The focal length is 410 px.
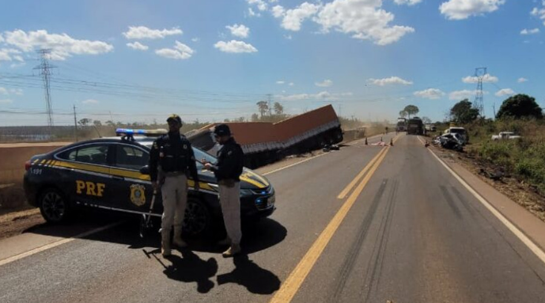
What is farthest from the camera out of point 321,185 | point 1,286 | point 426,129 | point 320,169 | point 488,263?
point 426,129

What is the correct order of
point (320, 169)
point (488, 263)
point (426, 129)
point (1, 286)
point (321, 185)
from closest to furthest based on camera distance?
point (1, 286) < point (488, 263) < point (321, 185) < point (320, 169) < point (426, 129)

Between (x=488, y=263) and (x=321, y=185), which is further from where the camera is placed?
(x=321, y=185)

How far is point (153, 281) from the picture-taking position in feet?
14.9

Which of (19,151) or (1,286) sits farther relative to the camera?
(19,151)

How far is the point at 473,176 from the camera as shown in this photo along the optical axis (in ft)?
48.6

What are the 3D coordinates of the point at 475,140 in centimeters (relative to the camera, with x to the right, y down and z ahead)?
(2473, -129, 4962)

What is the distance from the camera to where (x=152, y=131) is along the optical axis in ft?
21.7

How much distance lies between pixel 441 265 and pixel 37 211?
763 cm

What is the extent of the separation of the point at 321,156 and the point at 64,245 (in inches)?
698

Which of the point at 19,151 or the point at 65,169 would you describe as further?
the point at 19,151

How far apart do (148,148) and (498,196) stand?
891 cm

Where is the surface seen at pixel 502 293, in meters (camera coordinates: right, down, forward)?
(2.43, 1.49, 4.29)

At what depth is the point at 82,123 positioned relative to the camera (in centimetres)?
7581

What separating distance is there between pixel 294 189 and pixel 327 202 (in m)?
1.80

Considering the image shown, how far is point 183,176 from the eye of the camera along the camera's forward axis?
5508 millimetres

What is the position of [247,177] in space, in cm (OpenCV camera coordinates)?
(-40, 41, 647)

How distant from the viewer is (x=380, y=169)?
625 inches

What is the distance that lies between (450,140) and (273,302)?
3236 centimetres

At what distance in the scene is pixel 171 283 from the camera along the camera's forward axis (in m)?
4.50

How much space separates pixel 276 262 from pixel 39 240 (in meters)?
3.64

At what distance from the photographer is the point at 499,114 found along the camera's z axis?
6744cm

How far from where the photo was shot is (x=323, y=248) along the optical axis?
18.7 feet
